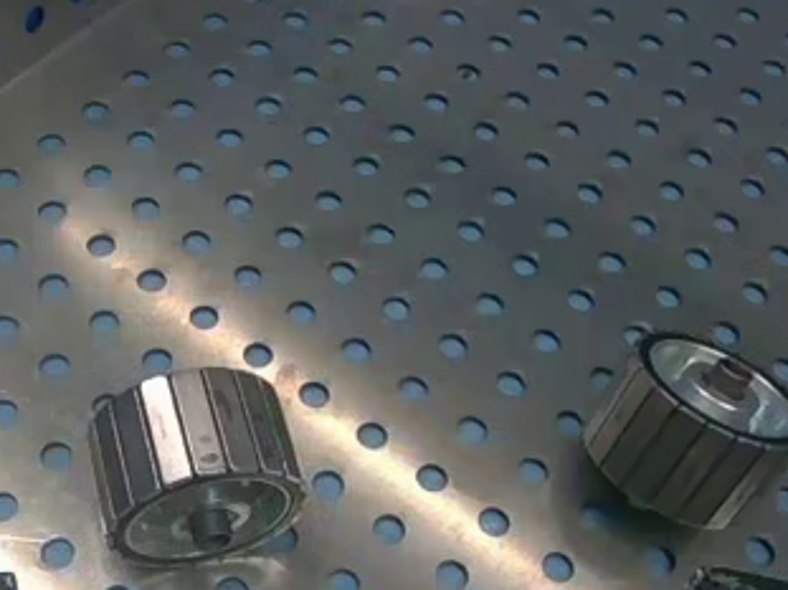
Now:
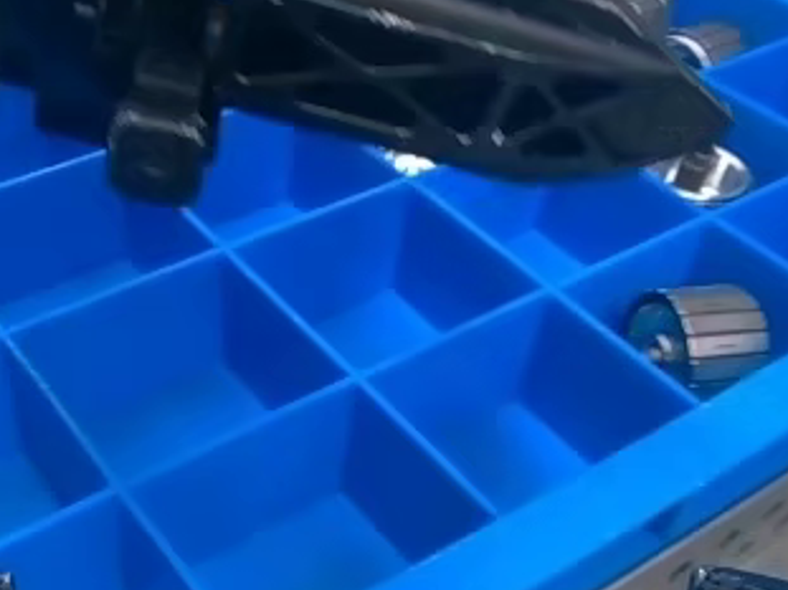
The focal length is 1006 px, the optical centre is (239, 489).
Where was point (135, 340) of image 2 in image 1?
out of view
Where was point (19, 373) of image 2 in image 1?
out of view
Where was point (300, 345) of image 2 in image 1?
out of view
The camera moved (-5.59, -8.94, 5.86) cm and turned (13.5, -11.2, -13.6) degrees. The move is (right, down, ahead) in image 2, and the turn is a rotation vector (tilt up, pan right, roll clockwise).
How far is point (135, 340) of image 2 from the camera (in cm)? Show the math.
In image 1: out of view, so can't triangulate
Estimated depth ~ 24.4 cm
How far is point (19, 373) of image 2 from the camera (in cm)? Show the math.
In image 1: out of view, so can't triangulate
Estimated depth ~ 21.9 cm
